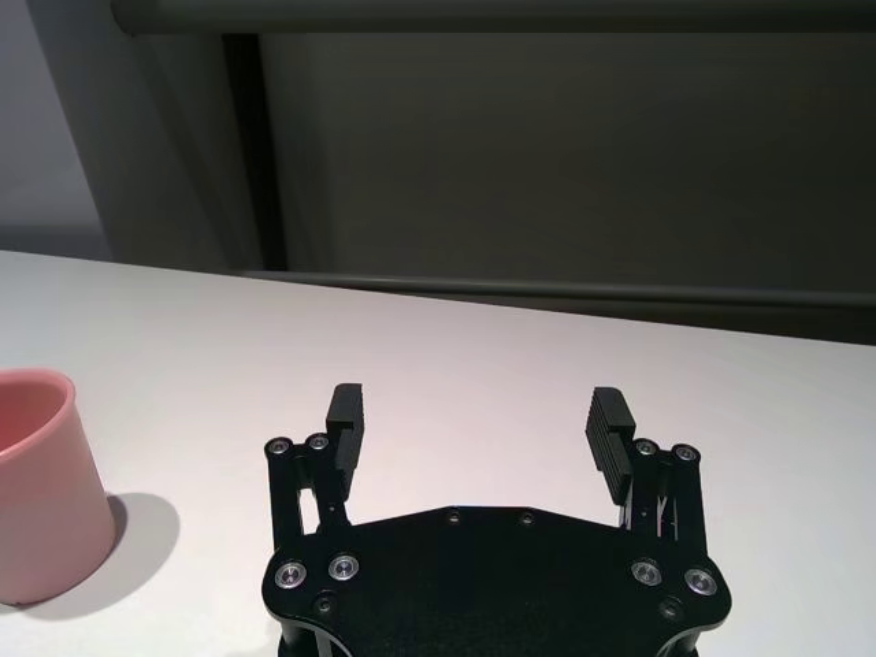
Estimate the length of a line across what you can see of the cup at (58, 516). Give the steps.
Actual span ≈ 9.6 cm
Edges: (58, 372), (58, 596)
Apparent span = 596 − 372 = 224 px
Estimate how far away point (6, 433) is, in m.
0.23
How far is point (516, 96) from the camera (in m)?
0.80
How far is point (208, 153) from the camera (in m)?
0.82
